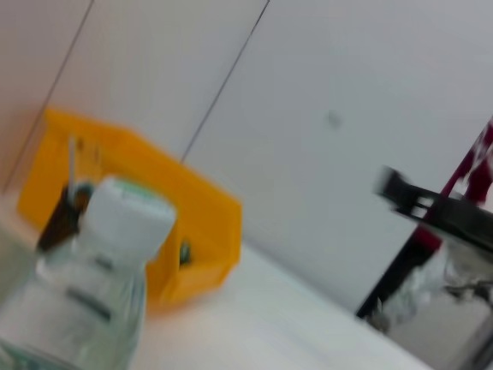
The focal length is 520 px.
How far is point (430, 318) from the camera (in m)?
2.333
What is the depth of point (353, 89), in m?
0.860
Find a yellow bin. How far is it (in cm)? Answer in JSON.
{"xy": [212, 221], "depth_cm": 59.1}
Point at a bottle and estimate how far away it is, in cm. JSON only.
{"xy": [74, 316], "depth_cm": 18.5}
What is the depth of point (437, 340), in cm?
233.1
